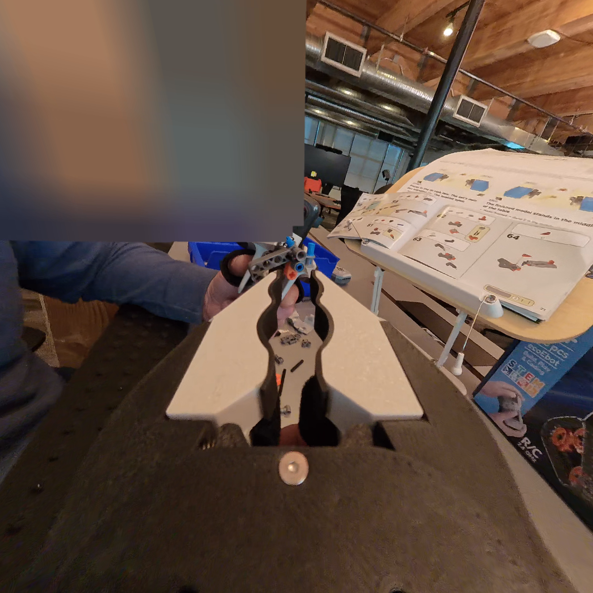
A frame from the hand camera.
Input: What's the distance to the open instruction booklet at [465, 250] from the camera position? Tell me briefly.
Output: 33 cm or so.
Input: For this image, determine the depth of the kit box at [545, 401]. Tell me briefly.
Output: It's about 30 cm away.
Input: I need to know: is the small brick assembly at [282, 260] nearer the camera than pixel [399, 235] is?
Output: Yes
